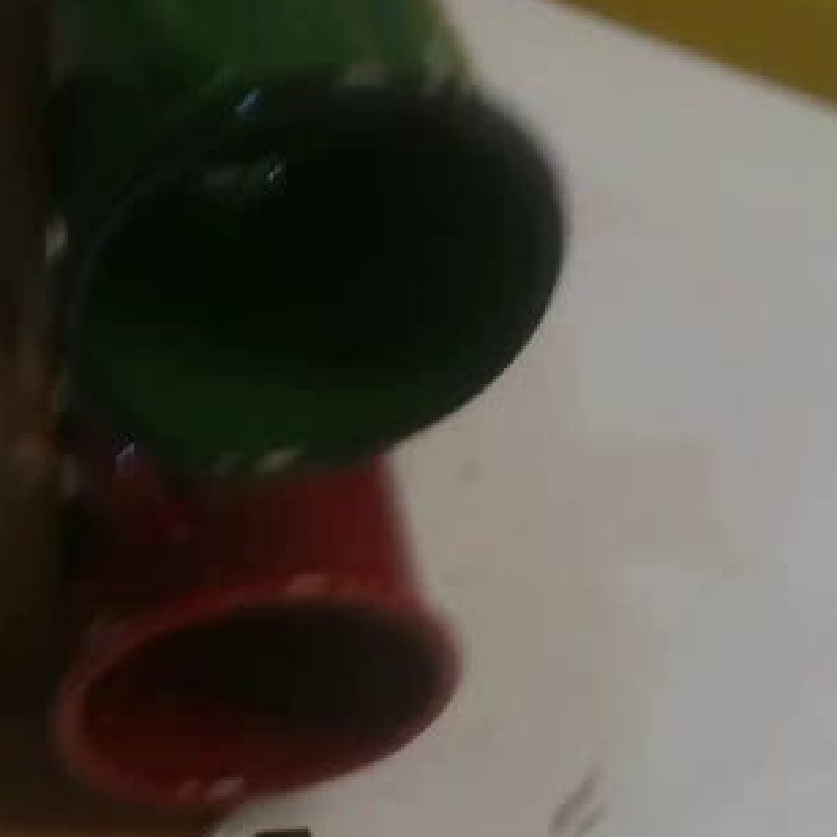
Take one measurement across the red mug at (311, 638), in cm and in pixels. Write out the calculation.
Actual size ≈ 8.6 cm
Opposite edges: (80, 626), (453, 646)
Size in pixels = √((453 − 80)² + (646 − 626)²) = 374 px
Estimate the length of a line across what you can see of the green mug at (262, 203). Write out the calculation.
Actual size ≈ 8.1 cm
Opposite edges: (58, 203), (557, 203)
Size in pixels = 557 − 58 = 499 px
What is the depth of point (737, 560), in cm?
53.4
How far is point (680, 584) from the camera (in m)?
0.526
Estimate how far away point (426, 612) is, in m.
0.376
